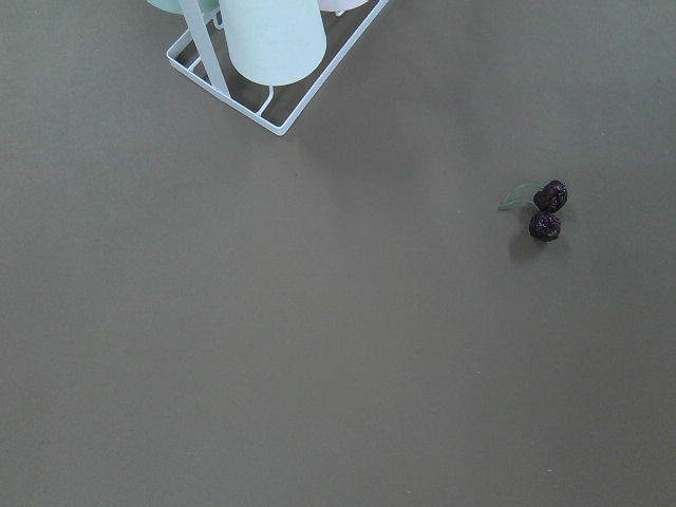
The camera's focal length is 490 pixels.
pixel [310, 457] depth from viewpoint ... 39cm
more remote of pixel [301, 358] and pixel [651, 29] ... pixel [651, 29]
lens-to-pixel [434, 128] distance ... 45cm
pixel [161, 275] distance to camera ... 42cm
